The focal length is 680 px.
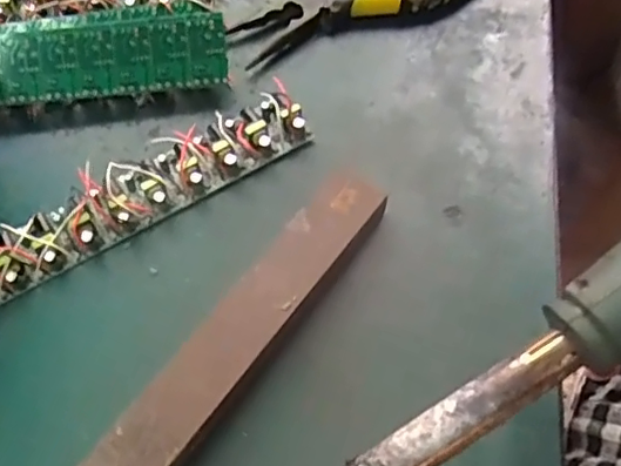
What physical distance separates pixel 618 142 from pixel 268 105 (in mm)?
681

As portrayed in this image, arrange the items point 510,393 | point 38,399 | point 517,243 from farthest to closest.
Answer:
point 517,243
point 38,399
point 510,393

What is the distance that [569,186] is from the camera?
0.932 m

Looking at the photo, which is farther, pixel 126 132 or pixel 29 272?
pixel 126 132

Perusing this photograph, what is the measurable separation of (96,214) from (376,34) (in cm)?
19.2

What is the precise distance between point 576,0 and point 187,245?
73.7 cm

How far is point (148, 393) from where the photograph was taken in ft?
0.915

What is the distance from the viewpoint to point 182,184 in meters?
0.347

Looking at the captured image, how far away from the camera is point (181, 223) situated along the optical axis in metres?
0.345

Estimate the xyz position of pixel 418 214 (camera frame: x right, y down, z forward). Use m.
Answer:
(0.053, -0.009, 0.348)

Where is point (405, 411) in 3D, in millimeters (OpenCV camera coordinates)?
(42, 81, 314)

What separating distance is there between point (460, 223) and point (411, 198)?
0.027 m

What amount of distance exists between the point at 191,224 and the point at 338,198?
0.076 meters

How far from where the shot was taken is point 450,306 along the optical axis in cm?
33.2

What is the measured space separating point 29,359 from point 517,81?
29.2cm

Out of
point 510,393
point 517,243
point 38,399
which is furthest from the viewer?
point 517,243

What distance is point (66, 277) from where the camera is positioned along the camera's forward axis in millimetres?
331

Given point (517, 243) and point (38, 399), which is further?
point (517, 243)

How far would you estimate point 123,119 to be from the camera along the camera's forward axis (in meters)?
0.377

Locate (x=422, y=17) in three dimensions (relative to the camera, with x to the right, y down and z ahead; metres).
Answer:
(0.063, -0.123, 0.399)

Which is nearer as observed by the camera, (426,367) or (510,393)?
(510,393)

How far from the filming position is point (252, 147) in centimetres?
35.6

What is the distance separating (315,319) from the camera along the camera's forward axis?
33.2 cm
